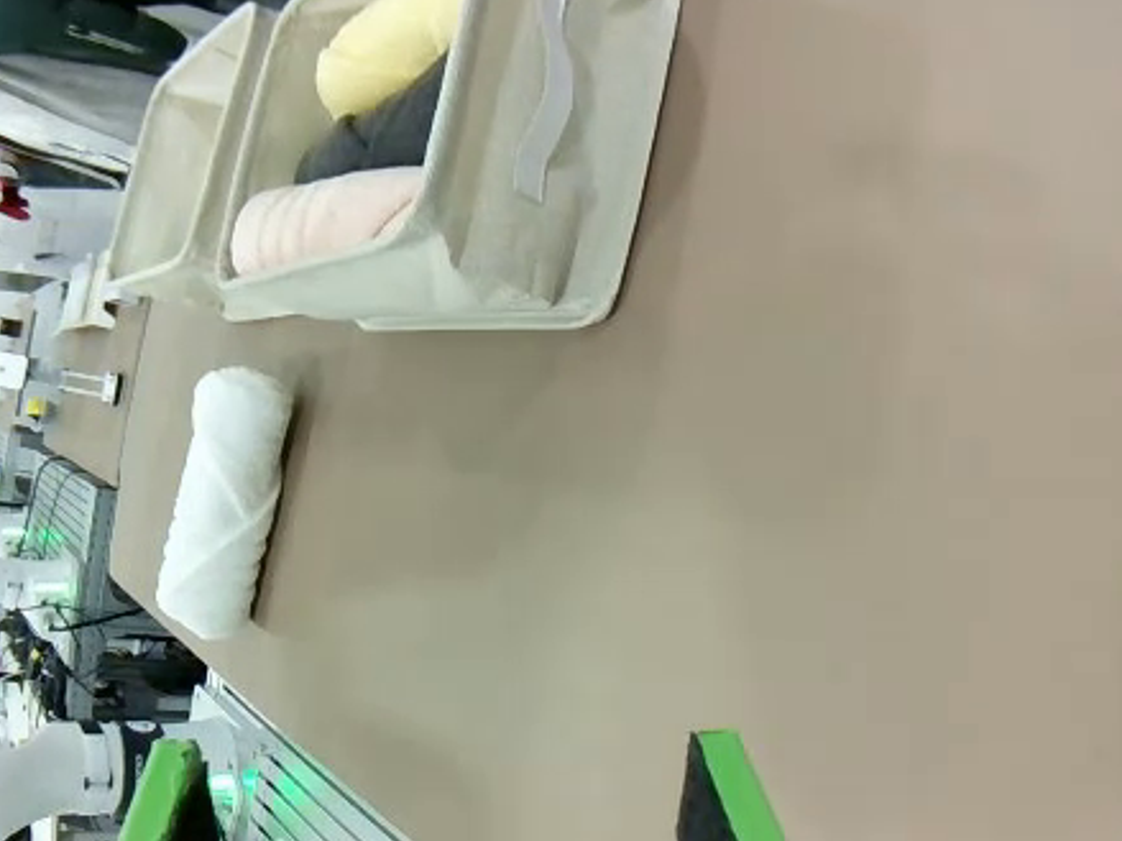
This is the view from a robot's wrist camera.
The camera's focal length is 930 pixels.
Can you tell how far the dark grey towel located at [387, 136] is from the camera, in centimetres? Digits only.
51
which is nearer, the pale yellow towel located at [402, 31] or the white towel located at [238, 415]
pale yellow towel
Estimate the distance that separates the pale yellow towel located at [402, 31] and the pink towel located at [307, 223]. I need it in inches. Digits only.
5
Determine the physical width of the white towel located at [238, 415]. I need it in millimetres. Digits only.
79
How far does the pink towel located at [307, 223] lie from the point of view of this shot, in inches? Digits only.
20
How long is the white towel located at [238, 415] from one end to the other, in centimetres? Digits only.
22
